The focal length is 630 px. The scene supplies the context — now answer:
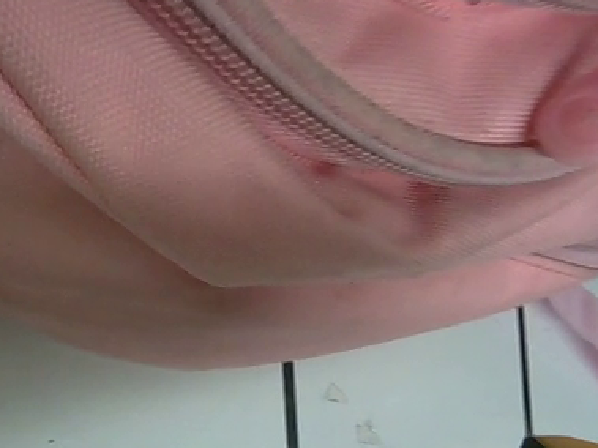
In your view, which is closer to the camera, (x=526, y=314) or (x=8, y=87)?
(x=8, y=87)

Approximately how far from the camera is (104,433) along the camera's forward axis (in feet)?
0.487

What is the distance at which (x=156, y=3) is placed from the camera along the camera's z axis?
8.0cm

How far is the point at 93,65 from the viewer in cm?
7.9

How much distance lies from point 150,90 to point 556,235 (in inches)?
3.74

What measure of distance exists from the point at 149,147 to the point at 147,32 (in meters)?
0.015

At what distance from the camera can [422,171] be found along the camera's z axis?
0.103 metres

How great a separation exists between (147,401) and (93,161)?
9.1cm

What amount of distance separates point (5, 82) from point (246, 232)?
0.134ft

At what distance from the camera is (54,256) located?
10.1 cm

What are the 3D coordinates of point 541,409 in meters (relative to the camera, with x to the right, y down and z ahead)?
(0.088, 0.068, 0.237)

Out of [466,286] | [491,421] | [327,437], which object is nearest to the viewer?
[466,286]

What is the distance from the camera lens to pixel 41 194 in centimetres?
9.4

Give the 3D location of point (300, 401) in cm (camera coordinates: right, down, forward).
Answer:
(0.0, 5.1, 18.0)

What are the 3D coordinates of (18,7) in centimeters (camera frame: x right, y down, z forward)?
(-3.4, -2.7, 7.3)

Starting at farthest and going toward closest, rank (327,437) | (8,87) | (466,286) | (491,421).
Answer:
1. (491,421)
2. (327,437)
3. (466,286)
4. (8,87)

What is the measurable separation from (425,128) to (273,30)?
31mm

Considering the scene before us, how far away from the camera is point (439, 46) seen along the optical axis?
102 millimetres

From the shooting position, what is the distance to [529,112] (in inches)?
4.32

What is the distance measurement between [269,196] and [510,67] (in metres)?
0.047

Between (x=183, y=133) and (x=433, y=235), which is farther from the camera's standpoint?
(x=433, y=235)

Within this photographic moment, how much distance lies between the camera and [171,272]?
10.9 centimetres
